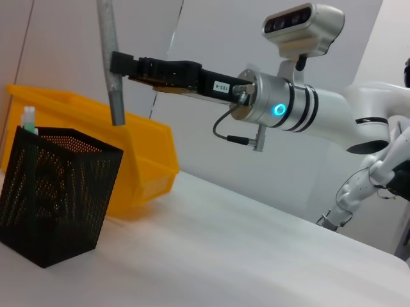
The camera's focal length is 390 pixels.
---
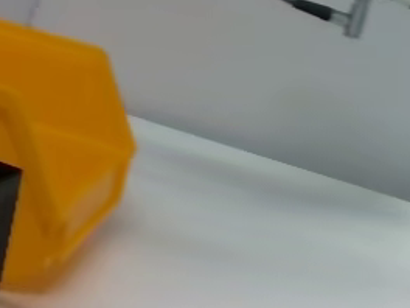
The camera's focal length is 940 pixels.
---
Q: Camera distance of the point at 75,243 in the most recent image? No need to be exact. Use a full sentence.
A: The camera's distance to the point at 75,243 in the most recent image comes out to 55 cm.
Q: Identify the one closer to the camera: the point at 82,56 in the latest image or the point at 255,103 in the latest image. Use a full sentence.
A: Of the point at 82,56 in the latest image and the point at 255,103 in the latest image, the camera is closer to the point at 82,56 in the latest image.
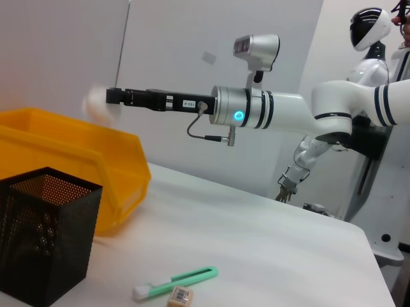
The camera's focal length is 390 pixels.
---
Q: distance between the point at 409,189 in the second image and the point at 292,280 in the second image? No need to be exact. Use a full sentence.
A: From the point at 409,189 in the second image to the point at 292,280 in the second image it is 30 cm.
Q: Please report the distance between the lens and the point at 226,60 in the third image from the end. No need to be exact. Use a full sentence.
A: From the look of it, the point at 226,60 in the third image from the end is 87 cm from the camera.
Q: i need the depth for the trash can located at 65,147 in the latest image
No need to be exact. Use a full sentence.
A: From the look of it, the trash can located at 65,147 in the latest image is 49 cm from the camera.
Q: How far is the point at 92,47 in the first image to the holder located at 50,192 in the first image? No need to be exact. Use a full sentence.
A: Measured in 3D, the distance from the point at 92,47 in the first image to the holder located at 50,192 in the first image is 39 cm.
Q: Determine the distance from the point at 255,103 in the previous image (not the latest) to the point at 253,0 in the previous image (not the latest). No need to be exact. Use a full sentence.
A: The straight-line distance between the point at 255,103 in the previous image (not the latest) and the point at 253,0 in the previous image (not the latest) is 10 cm.
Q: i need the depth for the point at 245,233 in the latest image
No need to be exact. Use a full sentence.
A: The z-distance from the camera to the point at 245,233 in the latest image is 65 cm.
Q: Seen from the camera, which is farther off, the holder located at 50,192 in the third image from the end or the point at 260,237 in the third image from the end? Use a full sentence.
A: Of the pair the holder located at 50,192 in the third image from the end and the point at 260,237 in the third image from the end, the one farther out is the point at 260,237 in the third image from the end.
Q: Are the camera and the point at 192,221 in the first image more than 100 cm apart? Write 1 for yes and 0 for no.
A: 0
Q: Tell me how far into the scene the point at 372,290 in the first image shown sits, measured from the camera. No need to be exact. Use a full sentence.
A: The depth of the point at 372,290 in the first image shown is 54 cm.
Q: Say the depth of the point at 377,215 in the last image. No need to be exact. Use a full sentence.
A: The camera depth at the point at 377,215 in the last image is 203 cm.
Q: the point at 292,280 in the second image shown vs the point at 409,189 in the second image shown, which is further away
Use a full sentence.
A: Between the point at 292,280 in the second image shown and the point at 409,189 in the second image shown, the object deeper in the scene is the point at 409,189 in the second image shown.
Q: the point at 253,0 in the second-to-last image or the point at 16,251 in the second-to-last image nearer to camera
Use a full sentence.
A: From the camera's viewpoint, the closer of the point at 253,0 in the second-to-last image and the point at 16,251 in the second-to-last image is the point at 16,251 in the second-to-last image.
